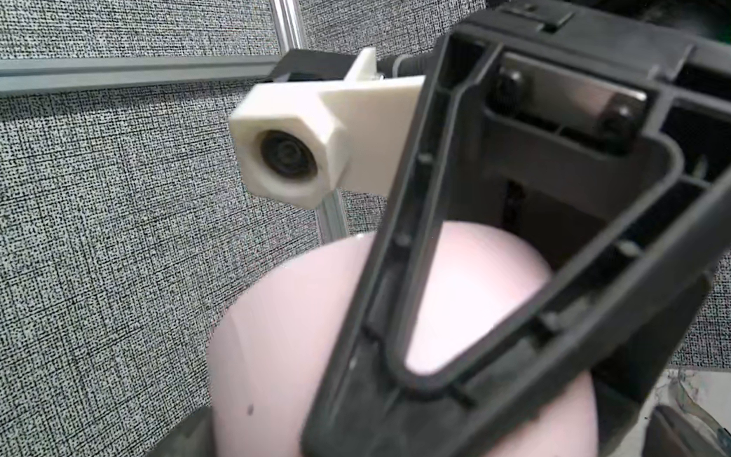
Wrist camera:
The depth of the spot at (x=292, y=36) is seventy-nine centimetres.
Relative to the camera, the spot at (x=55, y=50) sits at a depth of fifty-three centimetres.
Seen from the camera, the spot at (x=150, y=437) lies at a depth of sixty-two centimetres.
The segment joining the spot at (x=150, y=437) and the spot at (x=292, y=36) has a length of fifty-seven centimetres.
